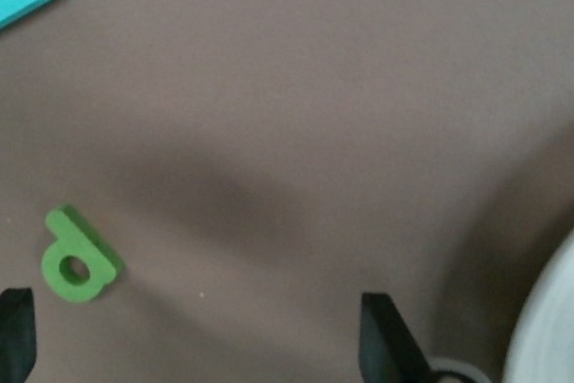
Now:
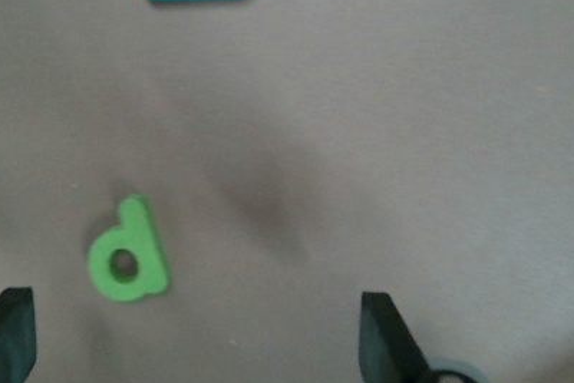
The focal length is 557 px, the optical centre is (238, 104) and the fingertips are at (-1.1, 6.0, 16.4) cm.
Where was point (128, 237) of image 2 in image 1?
[67, 244]
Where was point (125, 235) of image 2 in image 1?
[64, 244]
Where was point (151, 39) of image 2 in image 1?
[6, 68]
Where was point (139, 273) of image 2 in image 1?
[88, 271]
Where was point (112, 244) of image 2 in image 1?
[55, 256]
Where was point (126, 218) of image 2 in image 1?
[57, 229]
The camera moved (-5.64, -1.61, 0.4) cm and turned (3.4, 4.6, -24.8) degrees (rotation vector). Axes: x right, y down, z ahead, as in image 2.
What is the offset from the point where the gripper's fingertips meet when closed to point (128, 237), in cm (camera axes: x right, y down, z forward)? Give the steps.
Same point in image 1: (67, 244)
Lens distortion: small
Without the rotation = (67, 244) rotated by (-3.4, -4.6, 24.8) degrees = (-37, 185)
Shift in x = -37 - 128 = -165 px
Pixels from centre = -37 - 238 = -275 px
Depth = (focal length * move right - pixels from centre * move ahead) / shift = (557 * (-5.64) - (-275) * 0.4) / (-165) = (-3141.48 - (-110)) / (-165) = -3031.48 / (-165) = 18.4 cm
Right of the camera = (x - centre x) * depth / focal length = (128 - 238) * 18.4 / 557 = -3.6 cm
Down from the camera = (y - centre y) * depth / focal length = (237 - 104) * 18.4 / 557 = 4.4 cm
Offset = (right, down, depth) - fingertips = (-3.6, 4.4, 18.4) - (-1.1, 6.0, 16.4) = (-2.5, -1.6, 2.0) cm
Between the fingers? no
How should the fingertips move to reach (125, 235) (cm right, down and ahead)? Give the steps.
Same point in image 1: (64, 244)
Lens distortion: small
Without the rotation = (64, 244) rotated by (-3.4, -4.6, 24.8) degrees = (-40, 184)
Shift in x = -40 - 125 = -165 px
Pixels from centre = -40 - 238 = -278 px
Depth = (focal length * move right - pixels from centre * move ahead) / shift = (557 * (-5.64) - (-278) * 0.4) / (-165) = (-3141.48 - (-111.2)) / (-165) = -3030.28 / (-165) = 18.4 cm
Right of the camera = (x - centre x) * depth / focal length = (125 - 238) * 18.4 / 557 = -3.7 cm
Down from the camera = (y - centre y) * depth / focal length = (235 - 104) * 18.4 / 557 = 4.3 cm
Offset = (right, down, depth) - fingertips = (-3.7, 4.3, 18.4) - (-1.1, 6.0, 16.4) = (-2.6, -1.7, 2.0) cm
Between the fingers? no
